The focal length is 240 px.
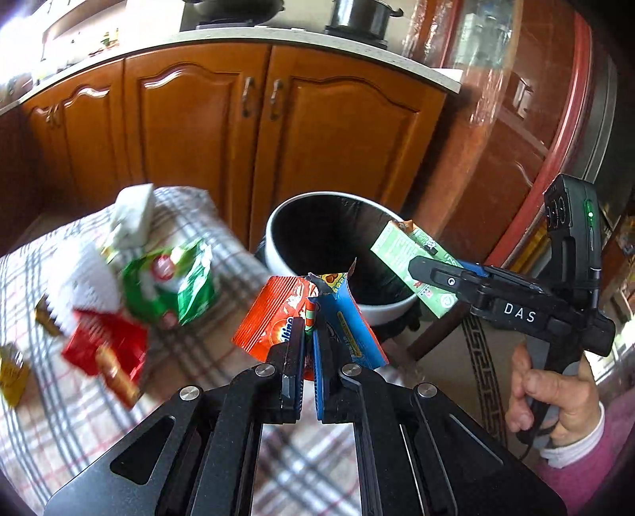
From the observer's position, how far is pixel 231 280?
0.221 metres

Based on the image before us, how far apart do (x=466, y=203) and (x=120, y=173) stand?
108.2cm

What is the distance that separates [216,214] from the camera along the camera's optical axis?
1.126 feet

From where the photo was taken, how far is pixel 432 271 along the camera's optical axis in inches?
6.20

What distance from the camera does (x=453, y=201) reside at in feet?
1.760

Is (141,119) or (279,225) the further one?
(141,119)

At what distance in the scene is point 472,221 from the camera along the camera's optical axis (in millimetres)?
538

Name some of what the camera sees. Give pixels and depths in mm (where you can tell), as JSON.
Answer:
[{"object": "blue wrapper", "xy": [349, 330]}, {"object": "carton", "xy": [401, 254], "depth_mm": 187}, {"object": "orange-red snack wrapper", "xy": [274, 318]}, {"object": "wooden cabinet doors", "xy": [222, 131], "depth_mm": 565}]

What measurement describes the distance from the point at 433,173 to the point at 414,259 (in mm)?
627

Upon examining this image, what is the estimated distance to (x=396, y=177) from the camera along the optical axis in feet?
2.054

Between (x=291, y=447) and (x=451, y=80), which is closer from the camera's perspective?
(x=291, y=447)

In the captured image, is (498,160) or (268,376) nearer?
(268,376)

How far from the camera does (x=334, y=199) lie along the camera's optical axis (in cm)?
35.1

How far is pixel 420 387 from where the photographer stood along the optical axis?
0.064 meters

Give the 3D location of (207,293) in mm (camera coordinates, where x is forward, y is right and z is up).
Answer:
(175, -74, -25)

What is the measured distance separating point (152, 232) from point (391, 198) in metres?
0.625

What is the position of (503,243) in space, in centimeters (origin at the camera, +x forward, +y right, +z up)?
(31.8, 33.9, 3.0)

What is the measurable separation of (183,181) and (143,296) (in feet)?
2.081
